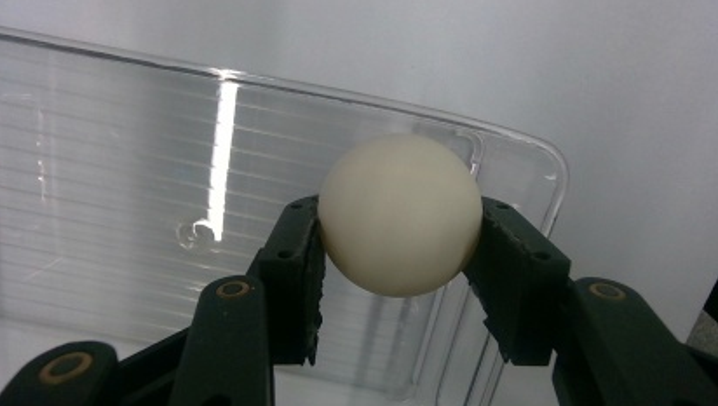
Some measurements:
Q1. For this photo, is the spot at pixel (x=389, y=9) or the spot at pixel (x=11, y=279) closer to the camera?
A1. spot at pixel (x=389, y=9)

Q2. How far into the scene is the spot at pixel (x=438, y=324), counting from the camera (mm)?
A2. 196

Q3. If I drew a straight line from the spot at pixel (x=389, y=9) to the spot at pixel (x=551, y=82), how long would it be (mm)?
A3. 75

